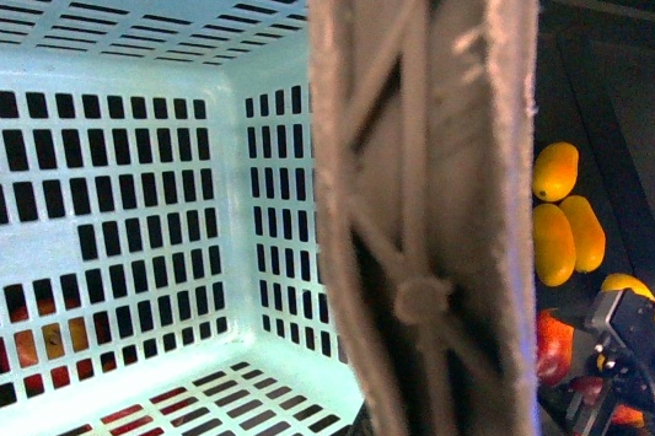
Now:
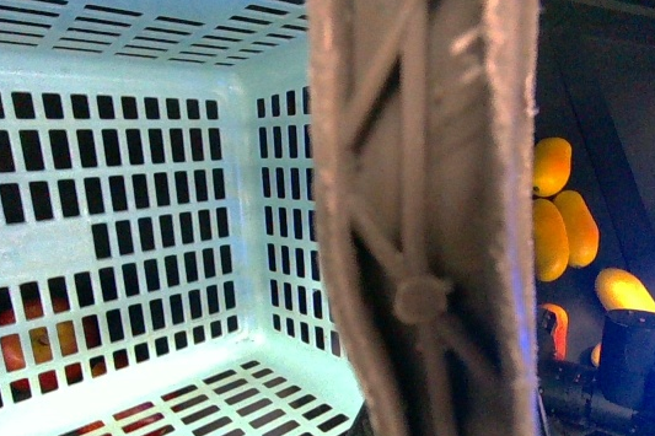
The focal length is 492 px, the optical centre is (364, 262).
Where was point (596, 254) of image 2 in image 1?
[603, 260]
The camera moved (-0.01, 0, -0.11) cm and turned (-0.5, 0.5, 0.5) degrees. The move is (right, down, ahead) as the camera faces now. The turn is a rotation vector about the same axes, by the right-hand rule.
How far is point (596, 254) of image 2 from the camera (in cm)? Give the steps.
Match in image 1: (603, 260)
Lens distortion: small
Corrected for the turn = (603, 260) rotated by (0.5, -0.5, -0.5) degrees = (598, 254)
Parallax in x = 598 − 596 = 2 px, too small to triangulate
Depth by eye ≈ 74.3 cm
